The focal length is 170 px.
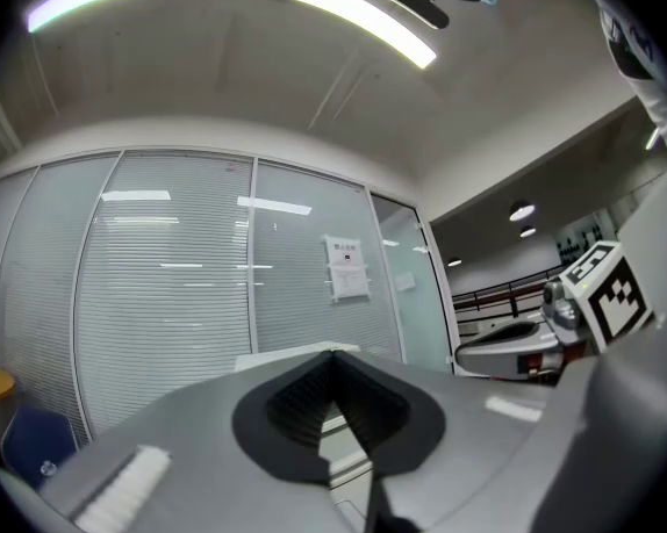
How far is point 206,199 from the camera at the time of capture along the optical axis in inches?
35.78

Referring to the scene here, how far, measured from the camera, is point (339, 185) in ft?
5.06

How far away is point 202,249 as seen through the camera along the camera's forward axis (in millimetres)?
825

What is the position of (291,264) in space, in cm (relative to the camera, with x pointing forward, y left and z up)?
(106.6, 26.4, 1.5)

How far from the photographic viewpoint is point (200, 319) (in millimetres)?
721

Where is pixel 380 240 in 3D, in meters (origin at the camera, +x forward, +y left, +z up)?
(1.538, -0.423, 0.230)

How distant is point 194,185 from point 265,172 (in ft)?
1.71

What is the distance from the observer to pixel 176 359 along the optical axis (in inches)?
23.62

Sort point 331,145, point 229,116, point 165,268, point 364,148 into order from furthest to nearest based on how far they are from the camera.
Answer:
point 364,148
point 331,145
point 229,116
point 165,268

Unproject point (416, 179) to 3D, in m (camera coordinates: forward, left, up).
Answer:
(2.376, -1.270, 1.324)

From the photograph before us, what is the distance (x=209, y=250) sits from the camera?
843 millimetres

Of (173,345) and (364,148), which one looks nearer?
(173,345)

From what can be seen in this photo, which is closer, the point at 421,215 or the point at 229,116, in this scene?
the point at 229,116

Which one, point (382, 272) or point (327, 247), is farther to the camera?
point (382, 272)

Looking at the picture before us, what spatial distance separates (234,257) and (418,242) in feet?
6.74

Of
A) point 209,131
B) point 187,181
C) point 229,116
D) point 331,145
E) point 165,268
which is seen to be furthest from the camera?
point 331,145

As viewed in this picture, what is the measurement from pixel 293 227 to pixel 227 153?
78.0 centimetres

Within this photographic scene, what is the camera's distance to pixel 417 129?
2.00 m

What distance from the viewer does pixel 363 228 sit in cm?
149.2

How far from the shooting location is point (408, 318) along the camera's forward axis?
1.67 metres

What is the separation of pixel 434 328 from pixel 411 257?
2.872ft

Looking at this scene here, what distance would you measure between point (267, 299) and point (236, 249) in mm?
343

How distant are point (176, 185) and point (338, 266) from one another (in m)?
1.24
